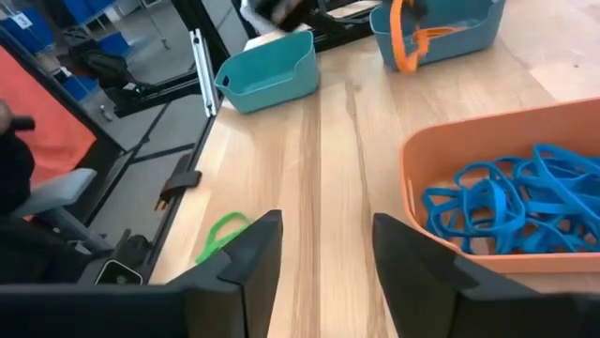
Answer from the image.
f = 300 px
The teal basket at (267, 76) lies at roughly 51 cm from the camera.
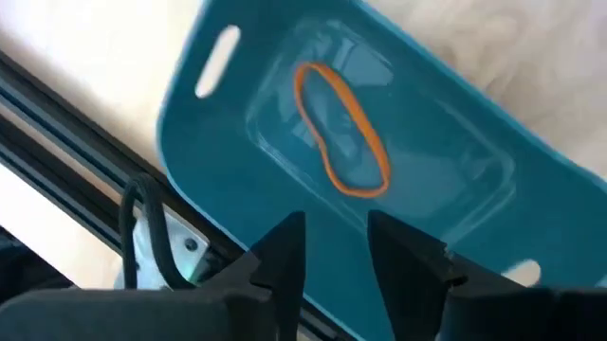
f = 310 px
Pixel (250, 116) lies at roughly 17 cm from the camera.
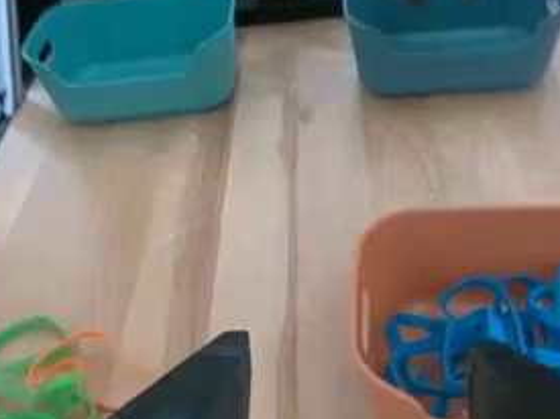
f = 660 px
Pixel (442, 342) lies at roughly 29 cm from the camera.
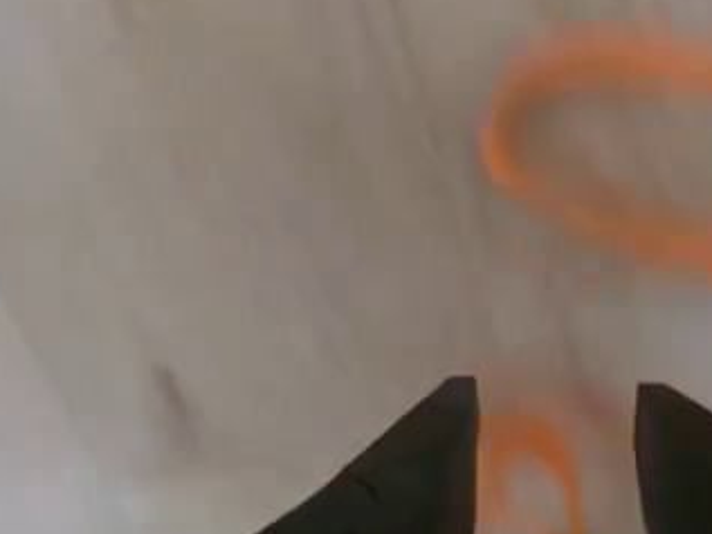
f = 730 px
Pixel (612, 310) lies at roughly 12 cm from the camera.
